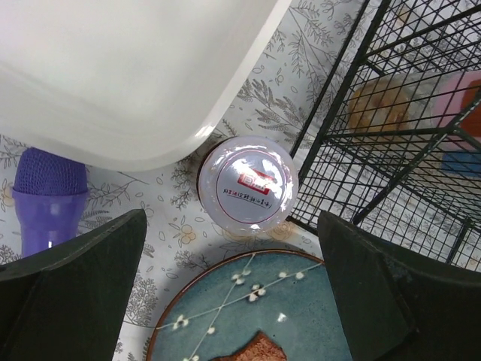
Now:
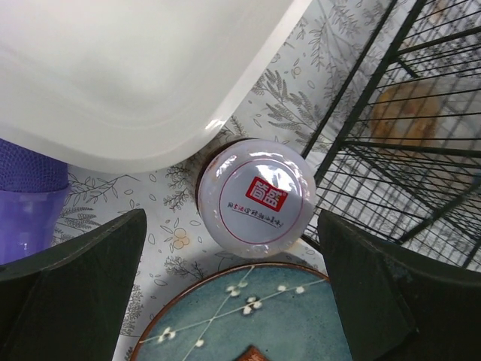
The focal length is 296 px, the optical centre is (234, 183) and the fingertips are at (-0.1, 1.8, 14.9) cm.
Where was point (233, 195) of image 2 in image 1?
[227, 182]
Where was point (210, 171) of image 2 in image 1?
[206, 164]
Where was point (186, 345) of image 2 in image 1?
[198, 332]
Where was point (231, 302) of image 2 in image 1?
[237, 290]
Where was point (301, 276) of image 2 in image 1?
[299, 261]
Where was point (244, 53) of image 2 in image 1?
[229, 66]
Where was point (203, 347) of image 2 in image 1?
[214, 334]
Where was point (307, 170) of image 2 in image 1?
[288, 159]
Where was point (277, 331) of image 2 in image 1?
[282, 316]
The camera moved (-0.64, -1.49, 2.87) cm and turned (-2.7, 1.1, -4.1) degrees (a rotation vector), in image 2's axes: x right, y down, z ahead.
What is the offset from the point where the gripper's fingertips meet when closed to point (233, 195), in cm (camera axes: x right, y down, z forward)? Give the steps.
In image 1: (227, 182)
Lens distortion: small
With the camera's turn undone = (227, 182) rotated by (2.7, -1.1, 4.1) degrees = (222, 167)
Parallax in y = 167 - 195 = -28 px
Pixels from centre = 167 - 183 = -16 px
Depth = (focal length * move down - pixels from centre * move ahead) / parallax = (296 * (-1.49) - (-16) * 2.87) / (-28) = (-441.04 - (-45.92)) / (-28) = -395.12 / (-28) = 14.1 cm
Right of the camera = (x - centre x) * depth / focal length = (233 - 234) * 14.1 / 296 = 0.0 cm
Down from the camera = (y - centre y) * depth / focal length = (195 - 183) * 14.1 / 296 = 0.6 cm
Offset = (right, down, depth) - fingertips = (0.0, 0.6, 14.1) - (-0.1, 1.8, 14.9) = (0.1, -1.2, -0.8) cm
Between the fingers? maybe
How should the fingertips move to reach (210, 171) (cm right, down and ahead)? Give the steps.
In image 1: (206, 164)
Lens distortion: small
With the camera's turn undone = (206, 164) rotated by (2.7, -1.1, 4.1) degrees = (202, 148)
Parallax in y = 148 - 171 = -23 px
Pixels from centre = 148 - 183 = -35 px
Depth = (focal length * move down - pixels from centre * move ahead) / parallax = (296 * (-1.49) - (-35) * 2.87) / (-23) = (-441.04 - (-100.45)) / (-23) = -340.59 / (-23) = 14.8 cm
Right of the camera = (x - centre x) * depth / focal length = (210 - 234) * 14.8 / 296 = -1.2 cm
Down from the camera = (y - centre y) * depth / focal length = (171 - 183) * 14.8 / 296 = -0.6 cm
Offset = (right, down, depth) - fingertips = (-1.2, -0.6, 14.8) - (-0.1, 1.8, 14.9) = (-1.1, -2.4, -0.1) cm
Between the fingers? no
